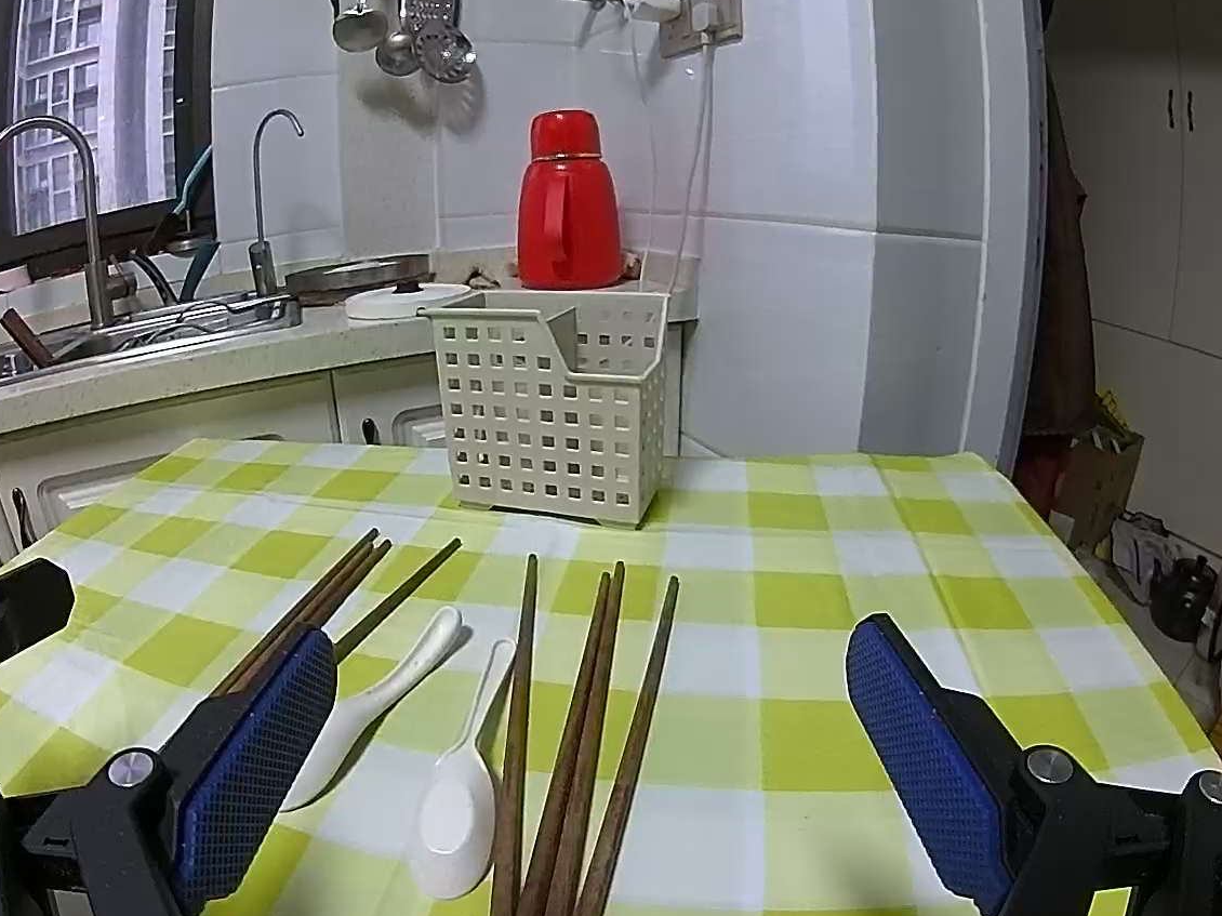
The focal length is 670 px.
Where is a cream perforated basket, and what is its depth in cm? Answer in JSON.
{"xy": [550, 382], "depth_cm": 42.3}
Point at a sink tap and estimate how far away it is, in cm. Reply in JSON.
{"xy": [77, 142], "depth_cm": 75.9}
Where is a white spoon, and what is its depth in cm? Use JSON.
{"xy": [364, 708], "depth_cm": 27.3}
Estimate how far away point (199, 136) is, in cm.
102.7
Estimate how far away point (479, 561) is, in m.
0.415
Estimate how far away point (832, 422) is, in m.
0.653
